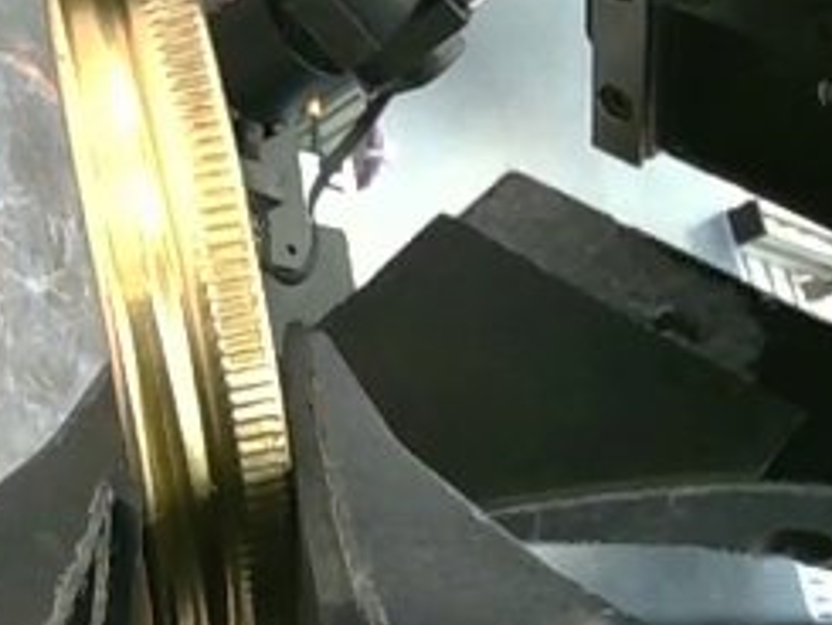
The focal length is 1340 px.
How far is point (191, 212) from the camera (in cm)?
10.0
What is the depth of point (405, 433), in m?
0.162
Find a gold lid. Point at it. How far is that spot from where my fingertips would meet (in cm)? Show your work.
Where the fingertips would meet: pixel (225, 358), depth ≈ 14.9 cm
Gold lid: pixel (134, 49), depth ≈ 10.5 cm
Ahead = object depth - fingertip depth = 10.5 - 14.9 = -4.4 cm
Right of the fingertips ≈ -0.7 cm
Down from the fingertips ≈ -3.0 cm
Total distance = √(ahead² + right² + down²) = √((-4.4)² + (-0.7)² + (-3.0)²) = 5.4 cm
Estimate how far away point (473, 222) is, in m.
0.189
